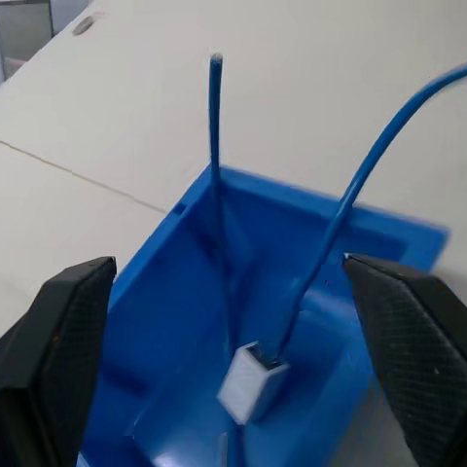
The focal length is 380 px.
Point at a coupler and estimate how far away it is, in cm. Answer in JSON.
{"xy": [254, 382], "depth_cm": 17.7}
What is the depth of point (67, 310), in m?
0.07
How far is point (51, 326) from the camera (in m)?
0.07
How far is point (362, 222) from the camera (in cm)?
15.1
